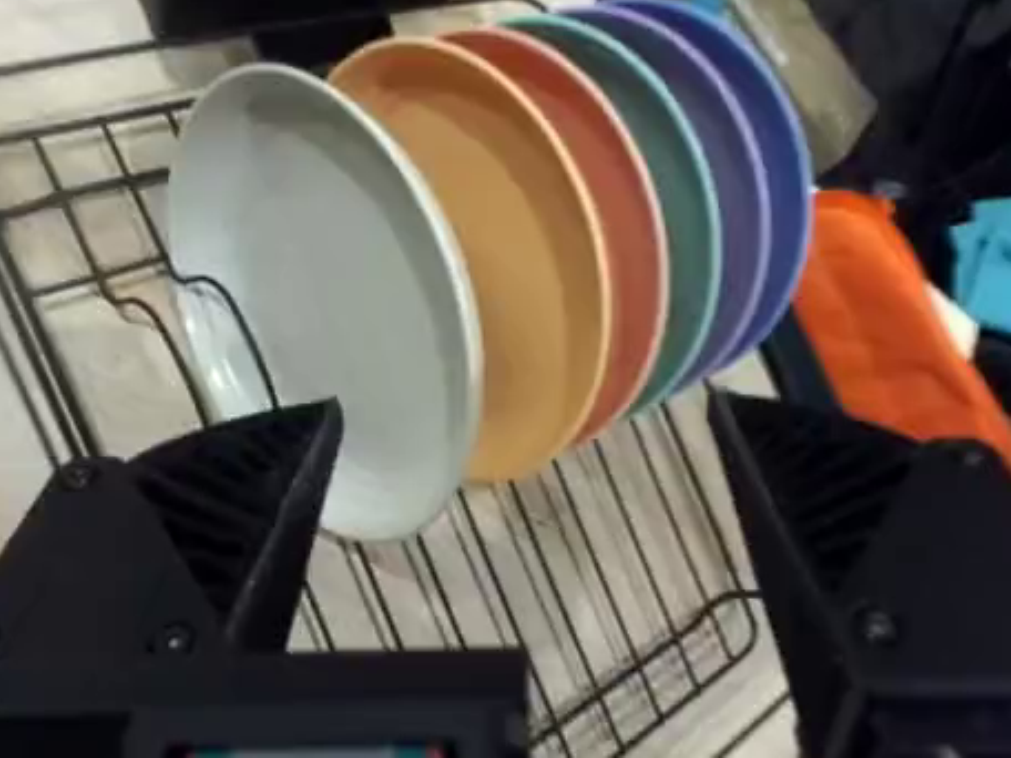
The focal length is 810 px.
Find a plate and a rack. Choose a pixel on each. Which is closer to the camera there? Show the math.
Plate: pixel (477, 138), depth ≈ 31.1 cm
Rack: pixel (577, 561), depth ≈ 43.1 cm
Comparison: 31.1 < 43.1
Closer: plate
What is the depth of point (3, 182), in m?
0.340
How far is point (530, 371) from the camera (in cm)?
32.6
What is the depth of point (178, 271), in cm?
33.1
